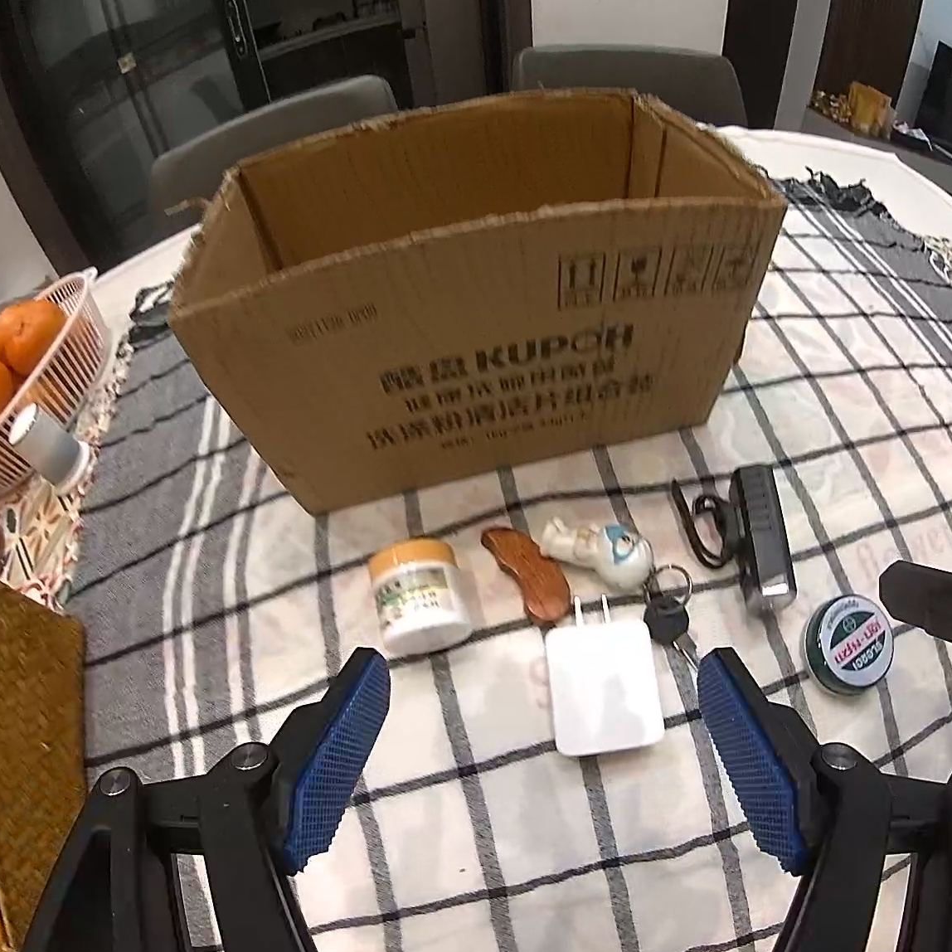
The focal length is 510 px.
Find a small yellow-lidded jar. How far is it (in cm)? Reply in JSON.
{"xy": [413, 575], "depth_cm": 20.2}
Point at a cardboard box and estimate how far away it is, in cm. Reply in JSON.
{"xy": [422, 298], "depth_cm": 15.6}
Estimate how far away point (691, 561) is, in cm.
24.4
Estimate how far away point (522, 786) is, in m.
0.198
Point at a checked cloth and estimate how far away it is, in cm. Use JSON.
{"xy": [500, 886], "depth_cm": 17.7}
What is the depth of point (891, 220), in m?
0.425
